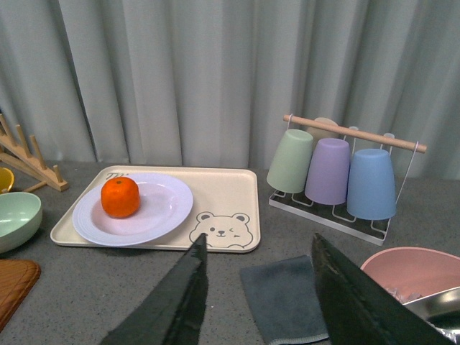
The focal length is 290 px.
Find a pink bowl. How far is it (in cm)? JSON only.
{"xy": [412, 269], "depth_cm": 38.0}
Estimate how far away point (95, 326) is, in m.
0.378
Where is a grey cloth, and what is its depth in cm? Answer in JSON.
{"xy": [283, 302], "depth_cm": 40.2}
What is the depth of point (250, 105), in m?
0.685
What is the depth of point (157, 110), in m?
0.673
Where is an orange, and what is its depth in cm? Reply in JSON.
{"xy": [120, 197], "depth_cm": 52.9}
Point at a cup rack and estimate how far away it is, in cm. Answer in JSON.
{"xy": [334, 217], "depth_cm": 56.4}
